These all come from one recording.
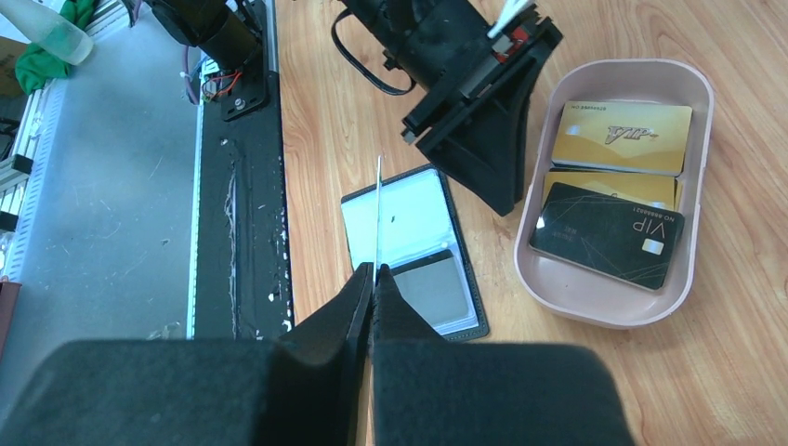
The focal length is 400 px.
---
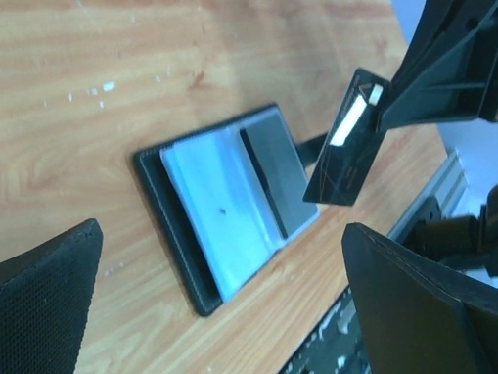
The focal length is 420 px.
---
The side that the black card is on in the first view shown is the right.
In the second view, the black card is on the right.
